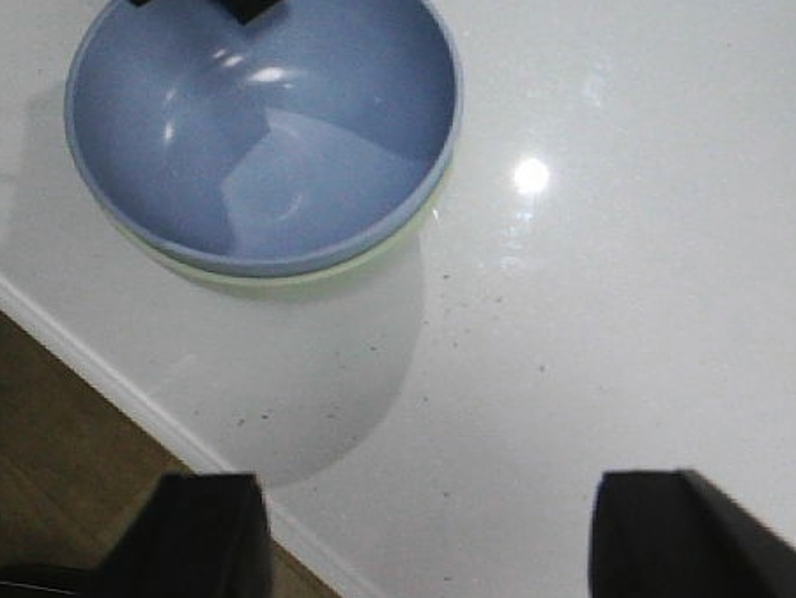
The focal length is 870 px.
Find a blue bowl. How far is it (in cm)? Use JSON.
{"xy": [266, 96], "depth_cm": 35.9}
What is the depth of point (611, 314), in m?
0.34
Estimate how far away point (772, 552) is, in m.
0.08
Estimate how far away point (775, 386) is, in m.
0.34
